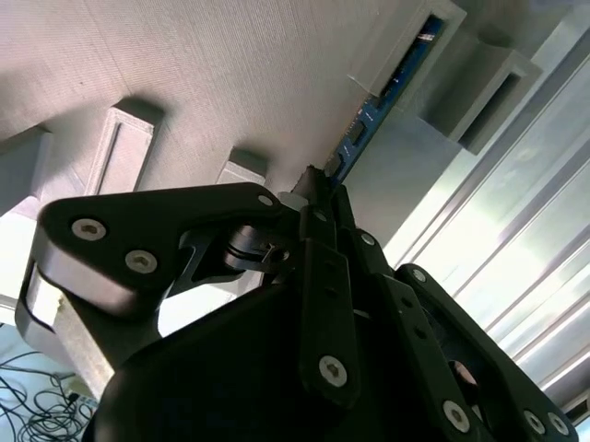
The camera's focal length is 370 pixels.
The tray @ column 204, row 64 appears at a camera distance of 0.139 m.
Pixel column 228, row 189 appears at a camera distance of 0.112 m.
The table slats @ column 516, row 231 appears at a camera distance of 0.193 m.
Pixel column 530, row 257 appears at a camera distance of 0.203 m.
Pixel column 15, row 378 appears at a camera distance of 1.295 m.
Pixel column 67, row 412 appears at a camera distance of 1.396 m.
